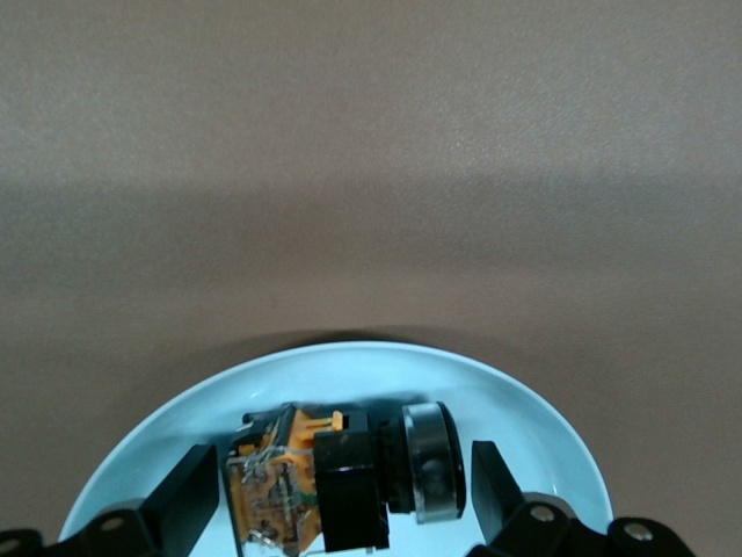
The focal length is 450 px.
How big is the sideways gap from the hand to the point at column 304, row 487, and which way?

Left 0.9 cm

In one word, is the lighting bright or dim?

Dim

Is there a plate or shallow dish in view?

Yes, a pale blue one.

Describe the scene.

A round, pale blue dish sits on a plain brownish-grey surface. On it lies a device with a clear housing showing orange parts, a black middle section and a round silver-and-black end. Two black gripper fingers reach in from the bottom, one on each side of the device.

